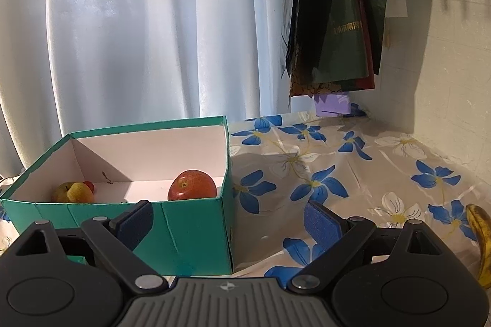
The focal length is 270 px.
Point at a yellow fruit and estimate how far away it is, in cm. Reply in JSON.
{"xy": [72, 192], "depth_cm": 32.9}
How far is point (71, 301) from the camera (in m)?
0.04
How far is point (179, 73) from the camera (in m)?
0.58
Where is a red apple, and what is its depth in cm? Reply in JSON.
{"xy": [192, 185], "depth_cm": 34.0}
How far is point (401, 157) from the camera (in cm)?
42.7
